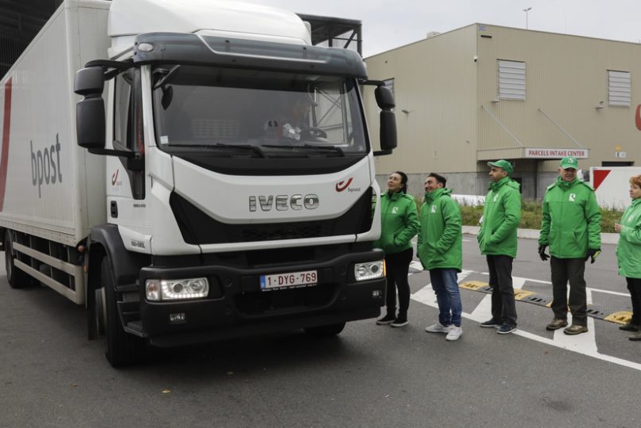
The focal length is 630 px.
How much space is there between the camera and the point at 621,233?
6.10 metres

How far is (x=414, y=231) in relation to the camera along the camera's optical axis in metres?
6.53

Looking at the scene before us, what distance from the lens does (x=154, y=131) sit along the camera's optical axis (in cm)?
481

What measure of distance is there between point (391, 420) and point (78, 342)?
12.8ft

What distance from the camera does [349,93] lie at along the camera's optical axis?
5.50 metres

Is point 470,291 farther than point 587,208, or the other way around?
point 470,291

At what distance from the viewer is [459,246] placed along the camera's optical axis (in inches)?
252

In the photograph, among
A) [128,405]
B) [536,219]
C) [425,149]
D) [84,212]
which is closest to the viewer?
[128,405]

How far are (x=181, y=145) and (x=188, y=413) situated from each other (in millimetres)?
1945

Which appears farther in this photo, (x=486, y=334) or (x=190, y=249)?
(x=486, y=334)

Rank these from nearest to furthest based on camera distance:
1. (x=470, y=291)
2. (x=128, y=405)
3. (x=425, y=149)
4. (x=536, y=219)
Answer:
(x=128, y=405) < (x=470, y=291) < (x=536, y=219) < (x=425, y=149)

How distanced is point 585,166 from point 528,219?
19.2 metres

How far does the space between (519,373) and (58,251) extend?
17.0ft

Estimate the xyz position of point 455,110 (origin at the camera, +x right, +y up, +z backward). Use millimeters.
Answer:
(7576, 5782, -34818)

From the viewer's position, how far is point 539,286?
9.38 m

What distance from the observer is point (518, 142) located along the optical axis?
112 feet

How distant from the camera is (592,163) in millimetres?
36595

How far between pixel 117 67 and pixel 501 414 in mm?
3884

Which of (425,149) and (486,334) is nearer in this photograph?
(486,334)

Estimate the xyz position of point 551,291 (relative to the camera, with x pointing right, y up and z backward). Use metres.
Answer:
(3.30, -1.11, -8.91)

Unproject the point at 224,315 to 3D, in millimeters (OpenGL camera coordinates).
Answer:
(-732, -779, -4877)

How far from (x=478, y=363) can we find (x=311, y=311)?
1555 millimetres

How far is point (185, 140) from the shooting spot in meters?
4.82
